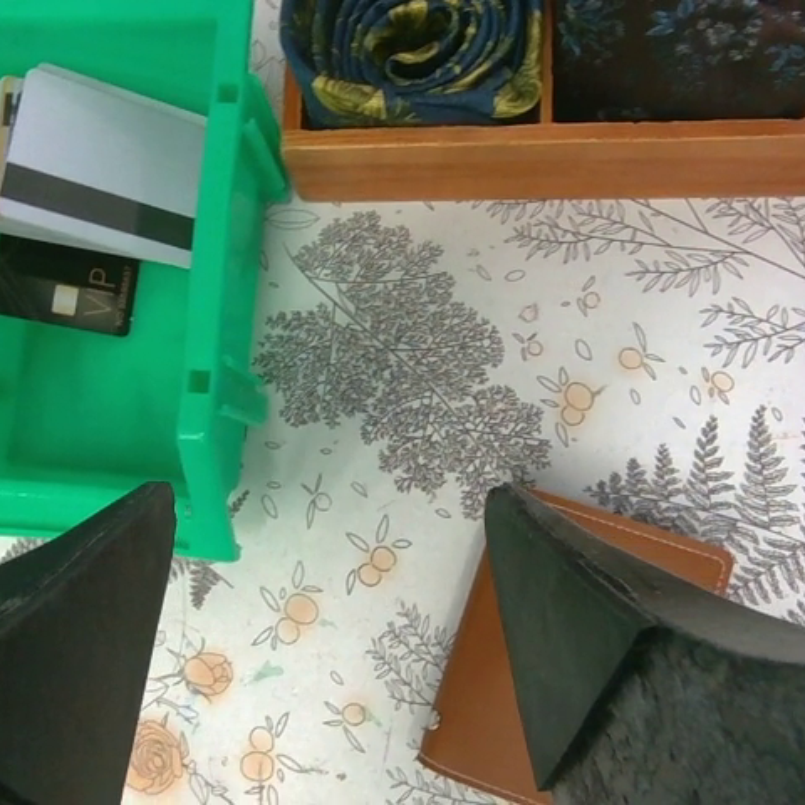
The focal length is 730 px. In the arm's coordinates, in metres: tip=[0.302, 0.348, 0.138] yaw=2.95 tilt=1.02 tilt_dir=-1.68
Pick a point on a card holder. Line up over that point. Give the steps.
Card holder: at (462, 721)
Spot straight below the gripper: (377, 507)
Gap right in the picture ≈ 0.030 m
Gap up in the picture ≈ -0.075 m
Picture right, in the arm's axes = (cos(yaw), sin(yaw)) = (cos(2.95), sin(2.95)) = (-0.982, 0.190)
Picture up, in the arm's axes = (-sin(yaw), cos(yaw)) = (-0.190, -0.982)
Move = gap right × picture right + gap up × picture up = 0.030 × (-0.982, 0.190) + (-0.075) × (-0.190, -0.982) = (-0.015, 0.079) m
Target = tip + move = (0.302, 0.348) + (-0.015, 0.079) = (0.287, 0.427) m
Distance to move = √((-0.015)² + 0.079²) = 0.080 m
Lined up before moving (within 0.02 m)? 0.080 ≥ 0.02, so no
